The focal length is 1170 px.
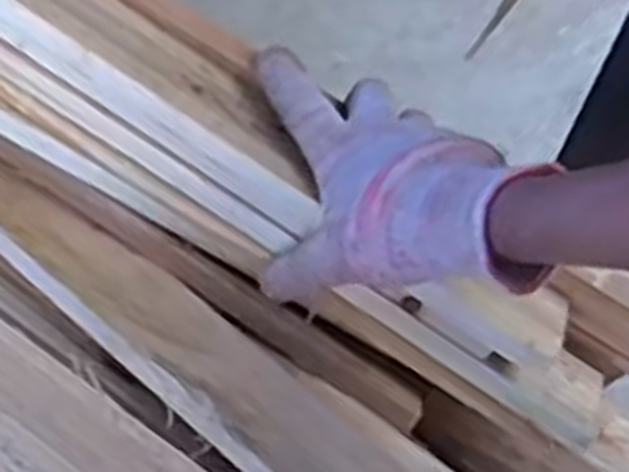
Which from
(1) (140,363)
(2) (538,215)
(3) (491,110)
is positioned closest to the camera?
(2) (538,215)

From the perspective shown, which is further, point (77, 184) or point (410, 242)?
point (77, 184)

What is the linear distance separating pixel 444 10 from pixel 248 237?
1666 millimetres

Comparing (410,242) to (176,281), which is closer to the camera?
(410,242)

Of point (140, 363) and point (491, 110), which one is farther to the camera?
point (491, 110)

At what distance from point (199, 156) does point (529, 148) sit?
5.443 ft

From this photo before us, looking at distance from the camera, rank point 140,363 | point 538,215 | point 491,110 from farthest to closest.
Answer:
1. point 491,110
2. point 140,363
3. point 538,215

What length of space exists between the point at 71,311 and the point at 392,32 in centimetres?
166.8

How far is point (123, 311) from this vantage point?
0.61 meters

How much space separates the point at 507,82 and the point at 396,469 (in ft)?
5.39

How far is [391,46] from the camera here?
219.0 centimetres

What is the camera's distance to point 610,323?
659mm

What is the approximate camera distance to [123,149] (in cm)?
62.3

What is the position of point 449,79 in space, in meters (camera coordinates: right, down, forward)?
(0.242, -0.283, 2.182)

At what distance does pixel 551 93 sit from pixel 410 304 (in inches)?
62.64

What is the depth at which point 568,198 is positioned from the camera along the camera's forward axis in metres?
0.51

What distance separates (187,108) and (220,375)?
0.452ft

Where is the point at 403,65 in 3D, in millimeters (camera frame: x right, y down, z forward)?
(160, -309, 2180)

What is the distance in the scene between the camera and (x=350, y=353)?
65.4 centimetres

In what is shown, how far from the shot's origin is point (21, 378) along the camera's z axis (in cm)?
58.7

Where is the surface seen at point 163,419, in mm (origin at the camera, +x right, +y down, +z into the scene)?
(-76, 93, 587)

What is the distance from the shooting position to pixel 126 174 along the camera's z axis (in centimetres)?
63.3

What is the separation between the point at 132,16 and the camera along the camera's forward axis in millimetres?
635
